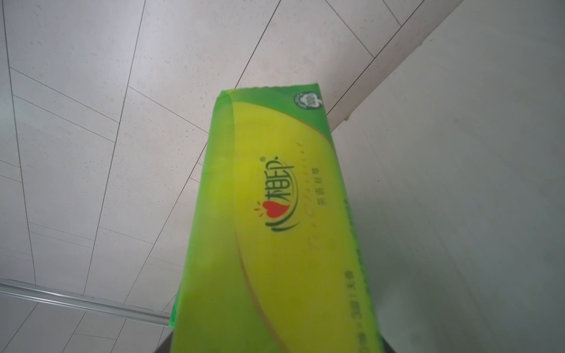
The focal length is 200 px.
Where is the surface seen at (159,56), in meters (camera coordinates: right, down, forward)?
(-0.146, -0.154, 0.251)

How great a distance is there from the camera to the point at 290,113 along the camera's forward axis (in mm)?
107

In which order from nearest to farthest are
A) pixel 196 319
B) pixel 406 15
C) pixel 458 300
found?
1. pixel 196 319
2. pixel 458 300
3. pixel 406 15

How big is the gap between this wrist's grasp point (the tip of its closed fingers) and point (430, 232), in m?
0.088

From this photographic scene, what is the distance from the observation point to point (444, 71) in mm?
137

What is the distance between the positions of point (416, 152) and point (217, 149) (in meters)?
0.127

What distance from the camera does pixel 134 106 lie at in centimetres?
28.9

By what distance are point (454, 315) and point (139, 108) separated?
0.379m

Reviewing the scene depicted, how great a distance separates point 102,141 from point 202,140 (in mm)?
163

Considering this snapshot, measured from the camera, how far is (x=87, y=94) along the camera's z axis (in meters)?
0.278

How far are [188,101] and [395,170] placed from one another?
0.276 metres

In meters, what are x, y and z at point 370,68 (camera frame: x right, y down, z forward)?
(0.128, -0.147, 0.263)

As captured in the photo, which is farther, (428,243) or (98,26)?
(98,26)

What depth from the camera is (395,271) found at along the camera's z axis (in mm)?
112

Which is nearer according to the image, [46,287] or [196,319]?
[196,319]

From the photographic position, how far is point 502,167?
9.1cm

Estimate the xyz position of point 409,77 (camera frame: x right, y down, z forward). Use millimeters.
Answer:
(111, -83, 161)

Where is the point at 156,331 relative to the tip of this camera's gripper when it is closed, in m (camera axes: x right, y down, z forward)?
(-0.439, 0.454, 0.643)

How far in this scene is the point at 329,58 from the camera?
0.838 ft

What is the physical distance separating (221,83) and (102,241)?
0.487m

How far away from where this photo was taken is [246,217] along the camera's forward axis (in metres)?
0.077

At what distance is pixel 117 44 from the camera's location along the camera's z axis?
0.243m

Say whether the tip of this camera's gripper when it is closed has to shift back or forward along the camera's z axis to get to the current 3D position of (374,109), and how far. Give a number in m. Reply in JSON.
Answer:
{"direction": "forward", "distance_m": 0.088}

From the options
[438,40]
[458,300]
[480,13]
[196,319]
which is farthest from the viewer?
[438,40]

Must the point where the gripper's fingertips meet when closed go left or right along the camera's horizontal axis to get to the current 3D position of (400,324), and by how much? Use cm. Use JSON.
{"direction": "right", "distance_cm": 6.4}

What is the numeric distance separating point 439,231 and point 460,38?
129mm

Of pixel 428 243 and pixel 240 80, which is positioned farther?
pixel 240 80
